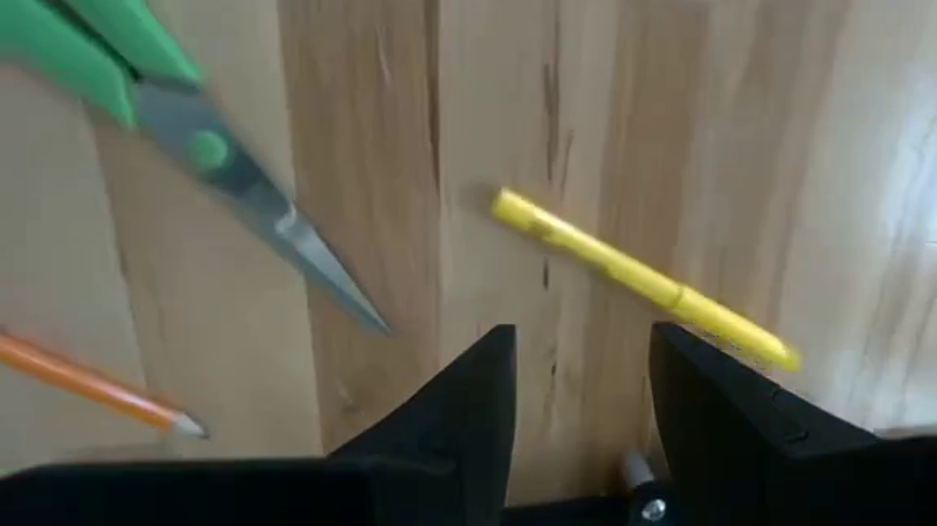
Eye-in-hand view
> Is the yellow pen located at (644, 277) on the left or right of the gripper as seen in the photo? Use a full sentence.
To bring the tool in line with the yellow pen located at (644, 277), nudge it right.
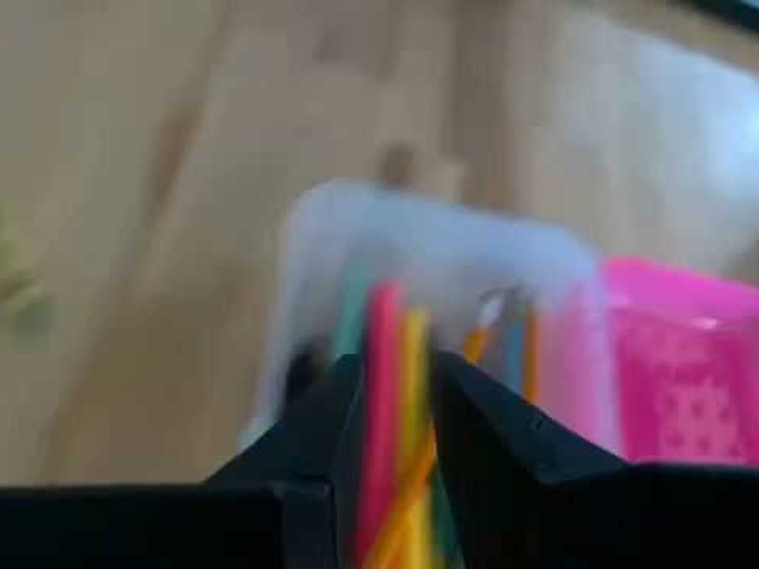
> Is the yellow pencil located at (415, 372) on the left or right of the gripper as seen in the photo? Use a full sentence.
To bring the tool in line with the yellow pencil located at (415, 372), nudge it right.
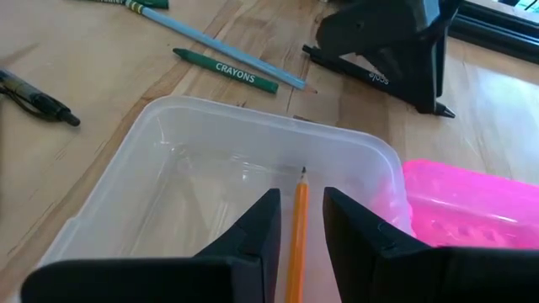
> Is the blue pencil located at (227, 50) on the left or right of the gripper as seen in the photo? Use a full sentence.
To bring the tool in line with the blue pencil located at (227, 50), nudge it left.
